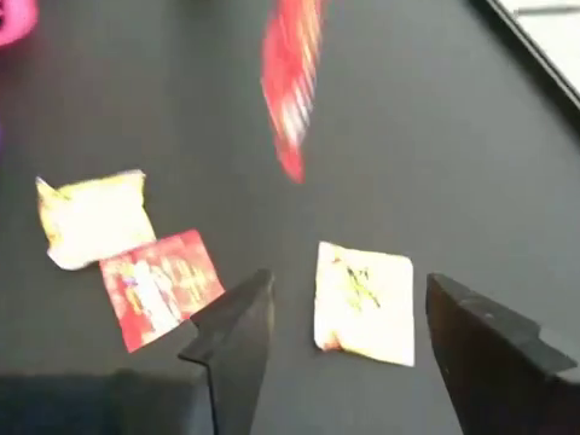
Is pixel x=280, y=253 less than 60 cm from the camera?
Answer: Yes.
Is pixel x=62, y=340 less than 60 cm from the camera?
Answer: Yes.
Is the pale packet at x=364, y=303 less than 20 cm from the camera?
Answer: No.
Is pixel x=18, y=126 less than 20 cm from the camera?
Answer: No.
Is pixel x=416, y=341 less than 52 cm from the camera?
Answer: Yes.
